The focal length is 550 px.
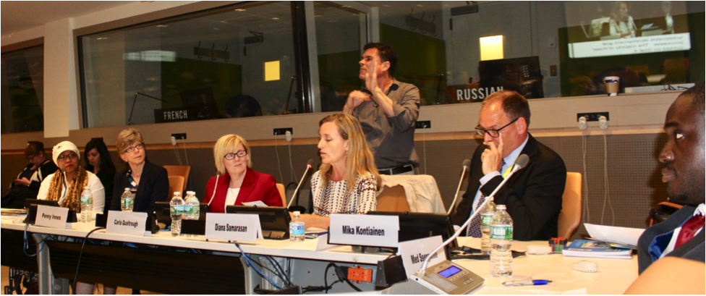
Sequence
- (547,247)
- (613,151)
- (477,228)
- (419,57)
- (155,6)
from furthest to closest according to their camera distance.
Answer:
(155,6) > (419,57) > (613,151) > (477,228) > (547,247)

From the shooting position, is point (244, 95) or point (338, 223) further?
point (244, 95)

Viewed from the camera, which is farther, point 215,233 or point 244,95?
point 244,95

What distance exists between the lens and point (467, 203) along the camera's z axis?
7.97 ft

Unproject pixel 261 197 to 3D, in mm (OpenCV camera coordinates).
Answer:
(-482, 259, 2891)

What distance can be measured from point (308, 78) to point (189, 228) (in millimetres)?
3154

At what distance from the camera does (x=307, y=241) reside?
2199 millimetres

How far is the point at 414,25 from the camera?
18.0ft

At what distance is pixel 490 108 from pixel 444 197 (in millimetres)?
2044

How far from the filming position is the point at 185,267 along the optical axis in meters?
2.34

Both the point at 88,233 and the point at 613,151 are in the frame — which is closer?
the point at 88,233

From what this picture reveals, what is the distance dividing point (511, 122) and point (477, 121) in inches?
72.7

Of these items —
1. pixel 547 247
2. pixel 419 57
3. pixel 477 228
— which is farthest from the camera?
pixel 419 57

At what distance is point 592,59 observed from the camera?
4773mm

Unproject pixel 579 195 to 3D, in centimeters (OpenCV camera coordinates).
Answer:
(96, 20, 233)

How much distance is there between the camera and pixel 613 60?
471 cm

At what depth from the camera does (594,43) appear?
488cm

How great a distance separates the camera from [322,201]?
2658 millimetres

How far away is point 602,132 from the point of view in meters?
3.71

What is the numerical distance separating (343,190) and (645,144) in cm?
222

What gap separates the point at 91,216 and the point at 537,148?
250 cm

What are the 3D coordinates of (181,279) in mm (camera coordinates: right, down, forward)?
(-740, 567, 2363)

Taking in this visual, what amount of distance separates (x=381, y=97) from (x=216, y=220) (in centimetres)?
136
